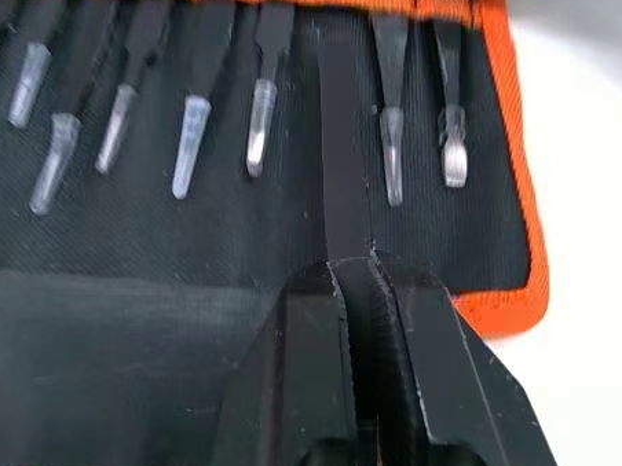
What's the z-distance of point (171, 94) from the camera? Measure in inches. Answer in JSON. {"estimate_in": 5.7}
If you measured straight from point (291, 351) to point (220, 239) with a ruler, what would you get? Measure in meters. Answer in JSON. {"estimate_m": 0.070}
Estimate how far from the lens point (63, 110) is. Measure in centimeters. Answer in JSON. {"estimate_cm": 13.9}
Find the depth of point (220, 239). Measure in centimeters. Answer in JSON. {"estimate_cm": 13.2}
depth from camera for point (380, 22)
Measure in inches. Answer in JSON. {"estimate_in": 6.1}
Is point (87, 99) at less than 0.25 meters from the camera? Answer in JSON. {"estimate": true}
